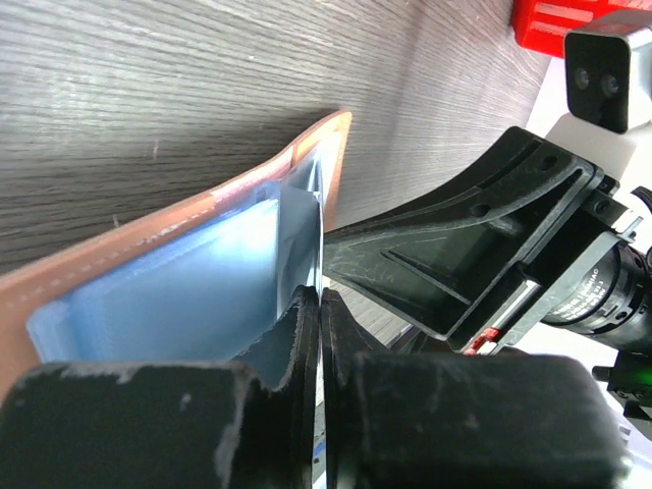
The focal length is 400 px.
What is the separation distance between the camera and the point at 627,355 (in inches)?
9.21

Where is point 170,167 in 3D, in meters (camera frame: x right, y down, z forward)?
(-0.047, -0.024, 0.120)

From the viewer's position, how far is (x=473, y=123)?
0.362m

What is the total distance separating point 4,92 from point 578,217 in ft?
0.641

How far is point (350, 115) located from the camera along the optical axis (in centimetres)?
18.5

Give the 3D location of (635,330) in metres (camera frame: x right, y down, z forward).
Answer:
(0.158, 0.043, 0.203)

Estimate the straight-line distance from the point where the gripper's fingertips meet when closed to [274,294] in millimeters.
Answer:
27

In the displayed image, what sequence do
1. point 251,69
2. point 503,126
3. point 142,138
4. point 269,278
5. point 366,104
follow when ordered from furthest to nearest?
point 503,126, point 366,104, point 269,278, point 251,69, point 142,138

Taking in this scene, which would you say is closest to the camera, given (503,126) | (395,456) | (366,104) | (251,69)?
(395,456)

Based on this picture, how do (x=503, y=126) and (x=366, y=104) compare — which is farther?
(x=503, y=126)

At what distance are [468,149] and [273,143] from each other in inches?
10.96

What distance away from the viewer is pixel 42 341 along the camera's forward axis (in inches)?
3.90

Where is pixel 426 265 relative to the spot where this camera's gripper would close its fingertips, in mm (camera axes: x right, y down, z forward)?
(50, -9, 38)

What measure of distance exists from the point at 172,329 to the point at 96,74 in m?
0.079

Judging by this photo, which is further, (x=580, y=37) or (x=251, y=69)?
(x=580, y=37)

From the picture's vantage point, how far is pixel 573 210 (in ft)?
0.538

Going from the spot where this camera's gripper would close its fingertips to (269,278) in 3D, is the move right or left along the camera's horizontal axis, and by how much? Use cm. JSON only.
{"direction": "left", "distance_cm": 2.0}

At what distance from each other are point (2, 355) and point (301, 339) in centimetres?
7.2

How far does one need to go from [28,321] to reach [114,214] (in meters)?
0.034

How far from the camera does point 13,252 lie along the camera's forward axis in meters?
0.093

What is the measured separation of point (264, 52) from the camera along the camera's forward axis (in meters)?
0.133

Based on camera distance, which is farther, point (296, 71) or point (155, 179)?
point (296, 71)

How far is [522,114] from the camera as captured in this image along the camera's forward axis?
0.534 meters

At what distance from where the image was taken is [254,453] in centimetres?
4.1

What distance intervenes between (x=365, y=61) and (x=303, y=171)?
6.4cm

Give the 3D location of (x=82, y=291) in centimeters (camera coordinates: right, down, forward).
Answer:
(-6.5, 1.2, 10.5)

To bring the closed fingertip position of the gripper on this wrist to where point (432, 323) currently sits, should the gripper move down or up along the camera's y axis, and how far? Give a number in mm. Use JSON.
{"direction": "down", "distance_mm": 19}
